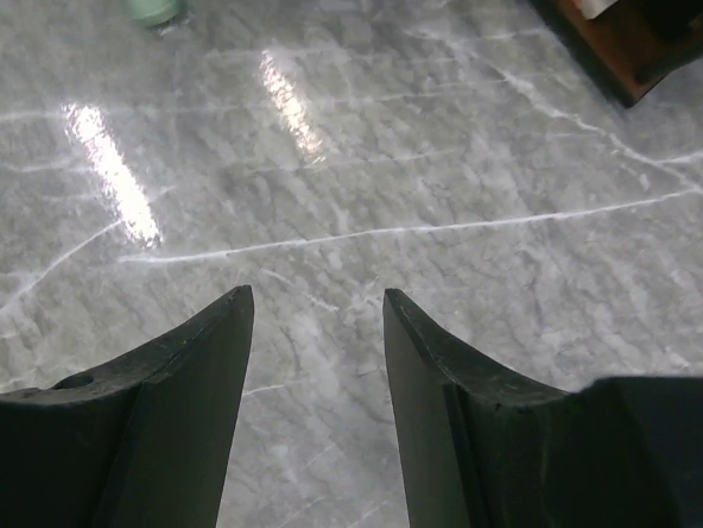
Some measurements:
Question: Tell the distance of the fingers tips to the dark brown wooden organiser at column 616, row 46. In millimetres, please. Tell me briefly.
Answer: Measured from the fingertips, the dark brown wooden organiser at column 616, row 46 is 227mm away.

